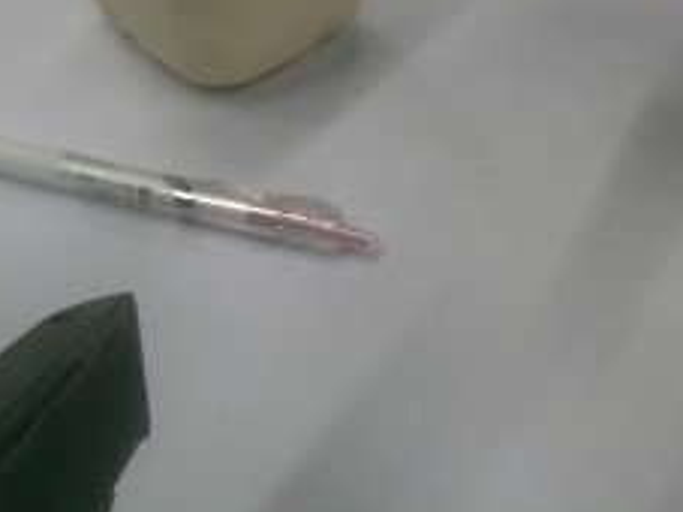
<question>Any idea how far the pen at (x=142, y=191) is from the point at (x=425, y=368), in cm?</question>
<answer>My estimate is 9.7 cm.</answer>
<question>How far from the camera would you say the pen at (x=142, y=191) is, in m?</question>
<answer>Looks like 0.194 m.</answer>
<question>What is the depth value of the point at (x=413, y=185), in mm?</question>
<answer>It's about 212 mm away.</answer>
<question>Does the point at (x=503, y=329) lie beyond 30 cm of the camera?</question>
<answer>No.</answer>
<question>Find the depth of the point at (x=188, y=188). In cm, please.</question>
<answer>About 19.4 cm.</answer>
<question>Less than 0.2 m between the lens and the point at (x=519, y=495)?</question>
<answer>Yes.</answer>
